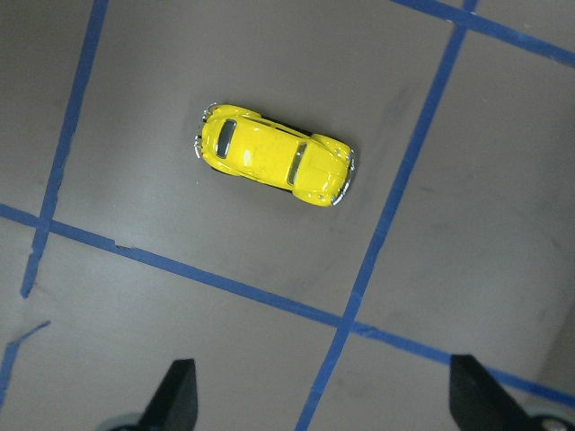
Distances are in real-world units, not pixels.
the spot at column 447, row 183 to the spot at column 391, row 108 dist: 3in.
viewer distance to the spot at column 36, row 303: 13in.
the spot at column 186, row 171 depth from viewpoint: 12in.
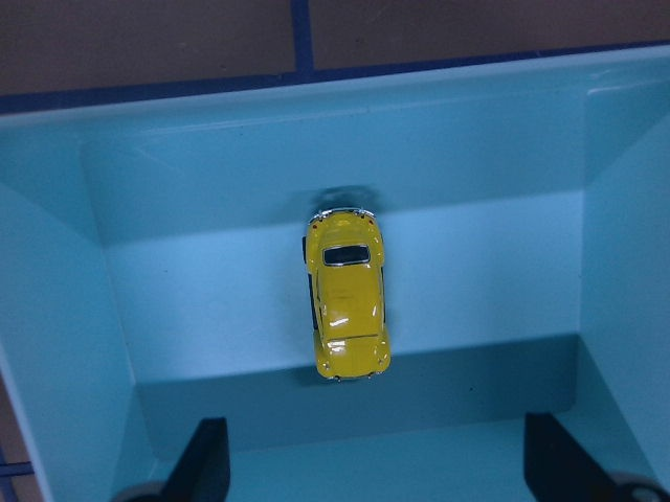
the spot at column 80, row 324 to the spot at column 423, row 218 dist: 8in.
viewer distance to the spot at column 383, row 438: 13in.
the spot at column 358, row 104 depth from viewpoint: 11in.
